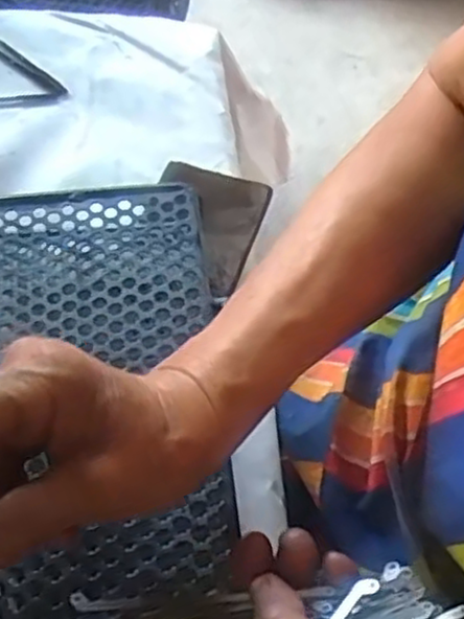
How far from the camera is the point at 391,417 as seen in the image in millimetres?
411

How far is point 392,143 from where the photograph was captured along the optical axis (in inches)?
13.98

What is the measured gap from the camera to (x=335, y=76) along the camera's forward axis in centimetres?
149.7

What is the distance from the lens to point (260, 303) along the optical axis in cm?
32.1

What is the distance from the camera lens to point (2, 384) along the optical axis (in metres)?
0.241

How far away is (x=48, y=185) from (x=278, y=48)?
108.2 centimetres

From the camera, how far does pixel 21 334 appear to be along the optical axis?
40.7cm

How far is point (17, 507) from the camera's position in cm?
25.3

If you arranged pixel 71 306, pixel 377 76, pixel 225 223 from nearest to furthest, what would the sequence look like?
1. pixel 71 306
2. pixel 225 223
3. pixel 377 76

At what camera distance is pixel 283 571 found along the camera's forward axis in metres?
0.304

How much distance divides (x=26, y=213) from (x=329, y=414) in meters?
0.224

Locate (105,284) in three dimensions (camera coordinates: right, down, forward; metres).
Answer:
(-0.074, -0.014, 0.426)

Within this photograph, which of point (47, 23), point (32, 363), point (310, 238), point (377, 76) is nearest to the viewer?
point (32, 363)

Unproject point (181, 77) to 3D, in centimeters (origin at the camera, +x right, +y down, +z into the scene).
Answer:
(-4.5, -20.0, 64.5)

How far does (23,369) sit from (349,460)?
0.884ft

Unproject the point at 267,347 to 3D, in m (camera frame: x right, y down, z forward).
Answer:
(0.014, 0.016, 0.310)

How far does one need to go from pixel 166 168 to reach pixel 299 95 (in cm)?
94.2

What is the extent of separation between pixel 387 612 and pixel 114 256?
0.246 metres

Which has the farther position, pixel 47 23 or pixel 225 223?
pixel 47 23

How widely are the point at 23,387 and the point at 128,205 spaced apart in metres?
0.233

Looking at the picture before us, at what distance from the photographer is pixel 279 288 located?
325 mm

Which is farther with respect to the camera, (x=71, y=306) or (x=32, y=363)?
(x=71, y=306)

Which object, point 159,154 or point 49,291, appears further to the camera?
point 159,154
